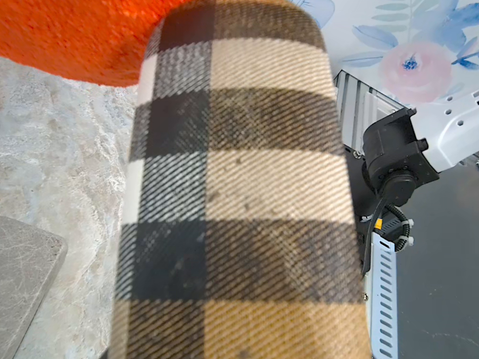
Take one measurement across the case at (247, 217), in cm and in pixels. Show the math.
Real size ≈ 5.7 cm
Endpoints: (122, 217), (353, 217)
Size in pixels = 353 - 122 = 231 px
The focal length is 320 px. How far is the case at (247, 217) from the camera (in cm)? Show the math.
Distance = focal length * real size / size in pixels = 320 * 5.7 / 231 = 7.9 cm
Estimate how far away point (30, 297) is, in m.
0.255
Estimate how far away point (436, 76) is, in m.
0.638
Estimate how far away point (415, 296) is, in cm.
44.5
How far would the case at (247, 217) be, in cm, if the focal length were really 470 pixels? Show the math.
Distance = focal length * real size / size in pixels = 470 * 5.7 / 231 = 11.6 cm
